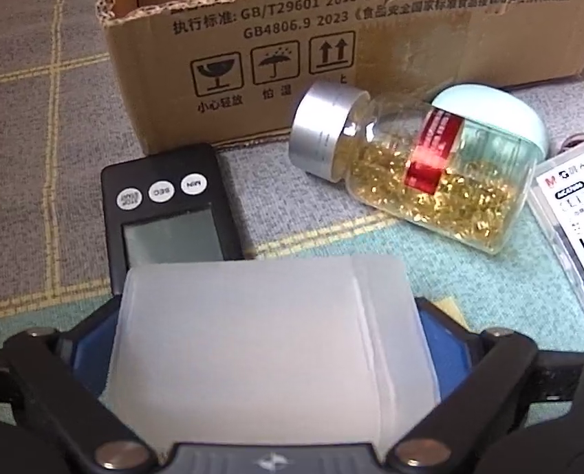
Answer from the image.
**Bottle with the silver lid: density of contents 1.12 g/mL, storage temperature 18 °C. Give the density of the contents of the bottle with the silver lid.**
1.12 g/mL

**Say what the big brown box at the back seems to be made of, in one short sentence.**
It seems to be made of cardboard.

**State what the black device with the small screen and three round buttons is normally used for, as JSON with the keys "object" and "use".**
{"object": "digital timer", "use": "timing or counting down minutes and seconds"}

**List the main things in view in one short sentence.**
In view are a cardboard box, a black digital timer, a clear bottle of golden capsules, a pale mint rounded object, a partly visible clear case with a label, and a whitish translucent object between the gripper's jaws.

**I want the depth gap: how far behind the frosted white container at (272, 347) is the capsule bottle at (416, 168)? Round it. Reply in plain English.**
The capsule bottle at (416, 168) is 7 centimeters farther back.

